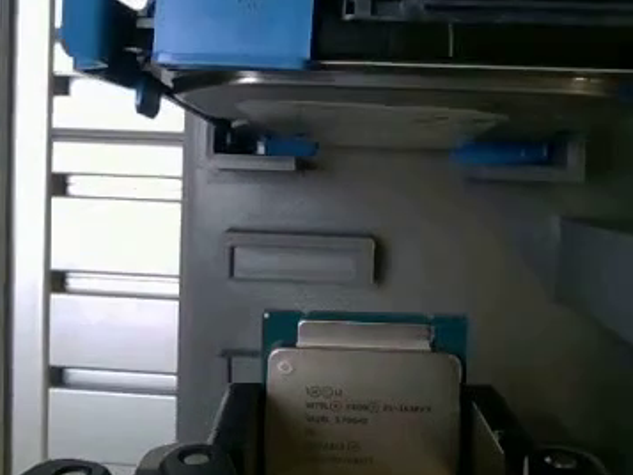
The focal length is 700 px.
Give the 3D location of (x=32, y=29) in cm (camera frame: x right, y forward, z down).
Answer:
(-11.1, 26.8, -8.2)

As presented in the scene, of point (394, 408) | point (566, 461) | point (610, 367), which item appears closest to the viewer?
point (566, 461)

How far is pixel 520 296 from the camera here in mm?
260

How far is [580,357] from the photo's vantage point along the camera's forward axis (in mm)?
261

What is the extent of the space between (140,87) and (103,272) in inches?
6.26

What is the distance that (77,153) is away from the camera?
0.892ft

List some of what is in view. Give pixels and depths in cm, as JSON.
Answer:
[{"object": "Xeon cpu", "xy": [366, 419], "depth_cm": 13.7}]

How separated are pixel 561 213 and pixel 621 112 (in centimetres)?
12.2

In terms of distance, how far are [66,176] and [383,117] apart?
162 mm

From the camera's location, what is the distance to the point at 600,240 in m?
0.211

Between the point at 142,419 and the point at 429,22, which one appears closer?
the point at 429,22

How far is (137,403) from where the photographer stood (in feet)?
0.917

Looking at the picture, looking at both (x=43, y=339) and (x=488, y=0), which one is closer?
(x=488, y=0)

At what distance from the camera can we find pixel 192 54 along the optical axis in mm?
108

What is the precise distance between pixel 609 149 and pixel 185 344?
17.3cm

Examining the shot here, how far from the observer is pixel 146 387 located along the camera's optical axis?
0.280 m

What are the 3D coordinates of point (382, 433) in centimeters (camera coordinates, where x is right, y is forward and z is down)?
(1.3, 13.6, 3.8)

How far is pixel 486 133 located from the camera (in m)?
0.199
